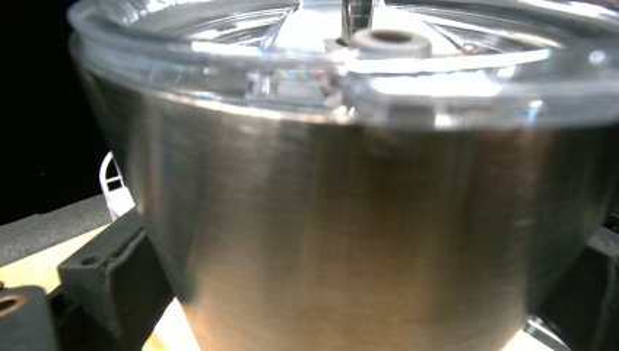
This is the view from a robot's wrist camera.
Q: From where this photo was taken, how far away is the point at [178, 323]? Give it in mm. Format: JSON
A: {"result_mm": 407}
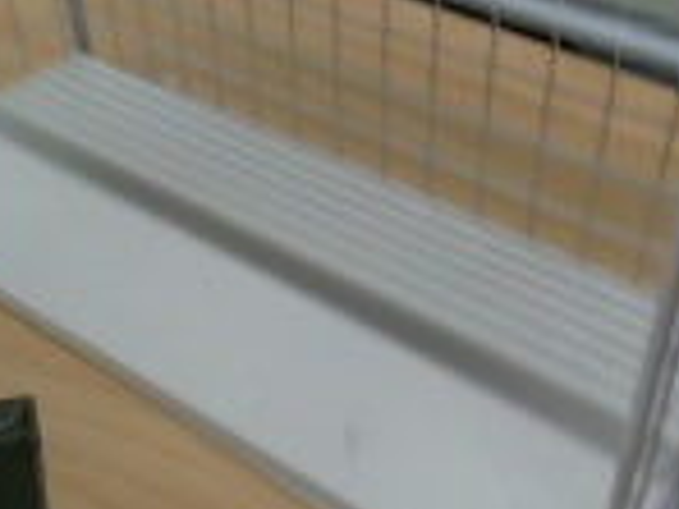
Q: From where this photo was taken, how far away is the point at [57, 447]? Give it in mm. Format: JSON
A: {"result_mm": 347}
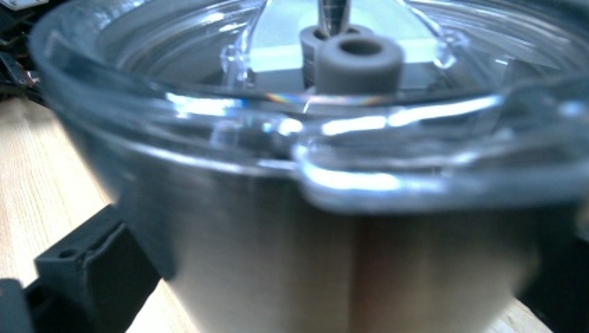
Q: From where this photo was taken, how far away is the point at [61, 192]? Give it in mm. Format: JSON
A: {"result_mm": 251}
